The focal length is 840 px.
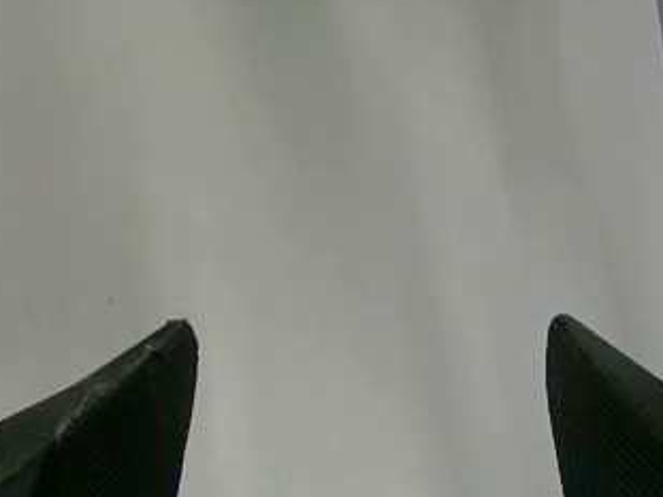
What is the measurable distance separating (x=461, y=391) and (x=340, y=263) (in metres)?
0.121

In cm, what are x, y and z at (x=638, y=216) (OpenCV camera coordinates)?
(26.1, -2.7, 69.6)

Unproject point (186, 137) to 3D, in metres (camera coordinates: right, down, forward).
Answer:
(-0.069, -0.053, 0.402)

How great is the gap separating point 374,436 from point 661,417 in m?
0.370

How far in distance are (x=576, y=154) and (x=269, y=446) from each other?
0.363m

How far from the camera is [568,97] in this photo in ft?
2.124

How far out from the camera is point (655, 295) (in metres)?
0.697

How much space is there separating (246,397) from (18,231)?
0.132 meters

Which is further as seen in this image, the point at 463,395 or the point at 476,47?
the point at 476,47

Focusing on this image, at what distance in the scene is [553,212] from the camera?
1.996 ft

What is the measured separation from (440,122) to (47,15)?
0.257m

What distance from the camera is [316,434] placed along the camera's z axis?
0.430 m

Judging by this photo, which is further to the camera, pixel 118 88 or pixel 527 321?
pixel 527 321

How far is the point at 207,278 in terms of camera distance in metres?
0.399

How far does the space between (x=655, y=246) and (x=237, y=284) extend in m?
0.444

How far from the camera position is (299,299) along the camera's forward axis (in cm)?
43.4

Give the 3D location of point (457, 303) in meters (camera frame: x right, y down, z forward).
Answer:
(0.079, 0.034, 0.519)

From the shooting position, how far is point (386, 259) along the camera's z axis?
482 millimetres

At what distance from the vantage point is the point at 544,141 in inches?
24.14

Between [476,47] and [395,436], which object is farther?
[476,47]

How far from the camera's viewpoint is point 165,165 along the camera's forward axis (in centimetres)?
39.2

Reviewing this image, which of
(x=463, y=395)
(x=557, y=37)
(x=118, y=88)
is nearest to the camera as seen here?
(x=118, y=88)

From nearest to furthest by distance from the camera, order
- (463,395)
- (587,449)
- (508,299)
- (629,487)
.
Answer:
(629,487), (587,449), (463,395), (508,299)
